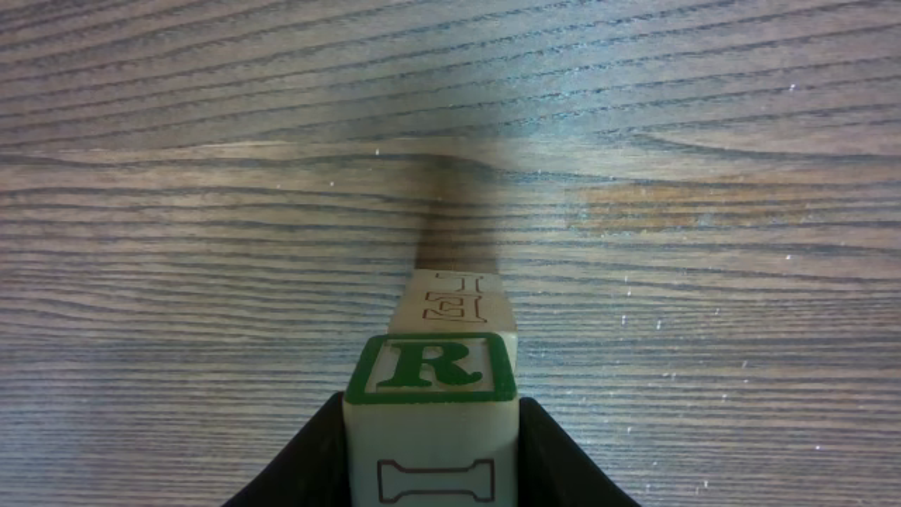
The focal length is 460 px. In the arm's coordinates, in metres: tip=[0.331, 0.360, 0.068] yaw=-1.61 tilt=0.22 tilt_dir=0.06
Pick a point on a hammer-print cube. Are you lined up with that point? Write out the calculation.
Hammer-print cube: pixel (430, 396)
Where the gripper would land: (445, 419)
Gap right in the picture ≈ -0.003 m
Gap up in the picture ≈ 0.013 m
Picture right, in the arm's axes = (cos(yaw), sin(yaw)) = (cos(-1.61), sin(-1.61)) = (-0.039, -0.999)
Picture up, in the arm's axes = (-sin(yaw), cos(yaw)) = (0.999, -0.039)
Move = gap right * picture right + gap up * picture up = -0.003 * (-0.039, -0.999) + 0.013 * (0.999, -0.039) = (0.013, 0.002) m
Target = tip + move = (0.331, 0.360) + (0.013, 0.002) = (0.344, 0.362) m
Length of the move = sqrt(0.013^2 + 0.002^2) = 0.013 m
Lined up (within 0.02 m)? 0.013 < 0.02, so yes
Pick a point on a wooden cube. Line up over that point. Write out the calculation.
Wooden cube: pixel (455, 302)
Where the gripper would land: (445, 419)
Gap right in the picture ≈ 0.001 m
Gap up in the picture ≈ 0.014 m
Picture right, in the arm's axes = (cos(yaw), sin(yaw)) = (cos(-1.61), sin(-1.61)) = (-0.039, -0.999)
Picture up, in the arm's axes = (-sin(yaw), cos(yaw)) = (0.999, -0.039)
Move = gap right * picture right + gap up * picture up = 0.001 * (-0.039, -0.999) + 0.014 * (0.999, -0.039) = (0.014, -0.002) m
Target = tip + move = (0.331, 0.360) + (0.014, -0.002) = (0.345, 0.358) m
Length of the move = sqrt(0.014^2 + (-0.002)^2) = 0.014 m
Already lined up (within 0.02 m)? 0.014 < 0.02, so yes
